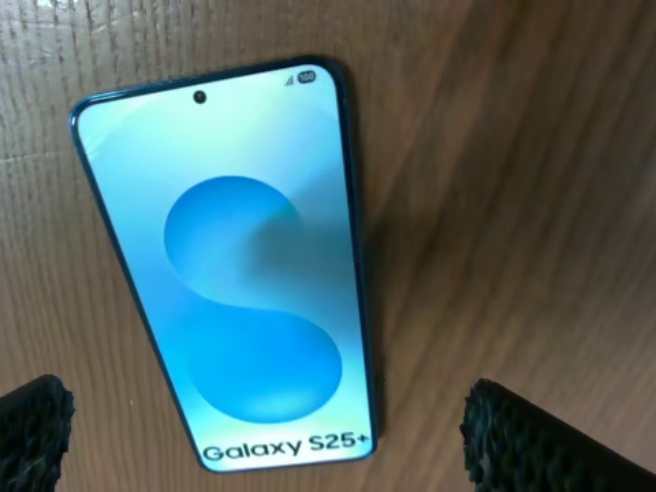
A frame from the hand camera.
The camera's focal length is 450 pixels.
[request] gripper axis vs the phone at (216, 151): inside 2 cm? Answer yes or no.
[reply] no
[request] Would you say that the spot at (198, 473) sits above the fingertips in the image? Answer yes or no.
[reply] no
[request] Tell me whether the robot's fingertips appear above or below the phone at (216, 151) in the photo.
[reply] below
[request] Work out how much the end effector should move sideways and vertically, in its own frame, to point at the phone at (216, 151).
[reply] left: 1.4 cm; up: 4.1 cm
